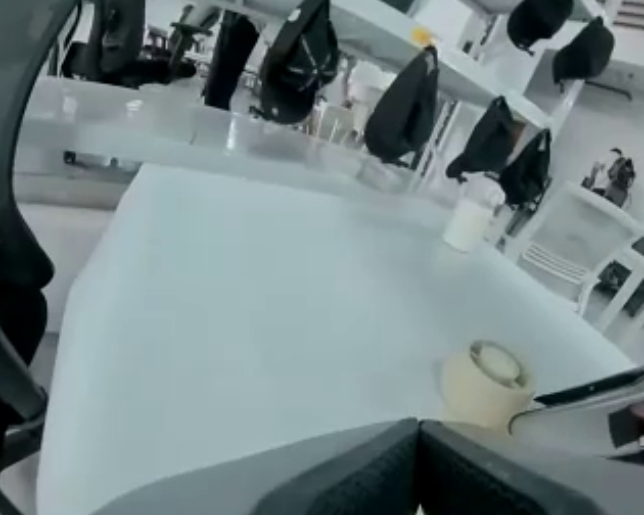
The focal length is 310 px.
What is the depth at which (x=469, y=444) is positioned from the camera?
3.04 inches

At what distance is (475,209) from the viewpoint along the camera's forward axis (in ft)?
1.546

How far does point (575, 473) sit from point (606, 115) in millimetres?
4852

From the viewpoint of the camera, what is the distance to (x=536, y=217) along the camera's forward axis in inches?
37.96

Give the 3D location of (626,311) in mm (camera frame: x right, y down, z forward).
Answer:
(3527, 626, 2463)

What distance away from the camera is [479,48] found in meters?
1.127

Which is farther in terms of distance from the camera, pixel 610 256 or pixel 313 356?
pixel 610 256

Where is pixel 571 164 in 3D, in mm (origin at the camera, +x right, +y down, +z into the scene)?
(3268, -1348, 3199)

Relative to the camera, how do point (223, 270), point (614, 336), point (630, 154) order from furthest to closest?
1. point (630, 154)
2. point (614, 336)
3. point (223, 270)

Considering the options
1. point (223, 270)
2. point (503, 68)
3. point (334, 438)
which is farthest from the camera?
point (503, 68)

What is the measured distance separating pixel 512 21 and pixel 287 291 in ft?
2.805

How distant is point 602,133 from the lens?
2.816 metres

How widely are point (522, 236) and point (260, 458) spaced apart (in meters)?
1.236

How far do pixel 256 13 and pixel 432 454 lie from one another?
124.9 centimetres

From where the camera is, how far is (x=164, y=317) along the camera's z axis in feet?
0.694

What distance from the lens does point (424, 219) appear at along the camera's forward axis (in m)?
0.610

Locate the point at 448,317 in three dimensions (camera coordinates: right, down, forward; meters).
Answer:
(0.135, 0.066, 0.309)

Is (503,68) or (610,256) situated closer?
(610,256)

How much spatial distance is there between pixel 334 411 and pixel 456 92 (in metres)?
1.213

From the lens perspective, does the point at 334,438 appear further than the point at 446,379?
No

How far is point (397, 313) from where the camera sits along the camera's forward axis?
0.292m

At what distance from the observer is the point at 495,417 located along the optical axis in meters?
0.172

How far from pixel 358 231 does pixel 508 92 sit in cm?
64.9
